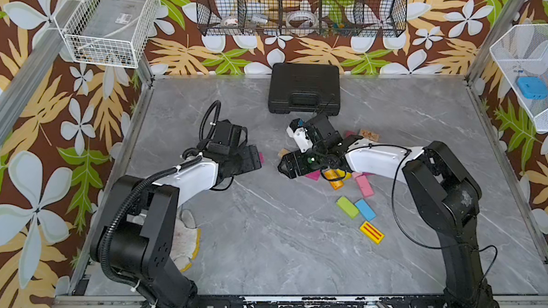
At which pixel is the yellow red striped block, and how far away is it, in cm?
(378, 236), 87.2 cm
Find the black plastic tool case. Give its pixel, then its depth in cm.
(312, 88), 114.4 cm
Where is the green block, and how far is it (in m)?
(346, 206), 0.917 m
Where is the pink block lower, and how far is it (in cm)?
(366, 190), 94.2 cm
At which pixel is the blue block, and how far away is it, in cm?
(369, 213), 90.6 cm
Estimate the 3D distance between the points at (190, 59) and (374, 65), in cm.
66.4
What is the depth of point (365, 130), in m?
1.068
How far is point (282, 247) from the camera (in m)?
0.856
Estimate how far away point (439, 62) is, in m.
1.220
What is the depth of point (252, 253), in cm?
84.8
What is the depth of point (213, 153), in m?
0.758
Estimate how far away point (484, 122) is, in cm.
115.5
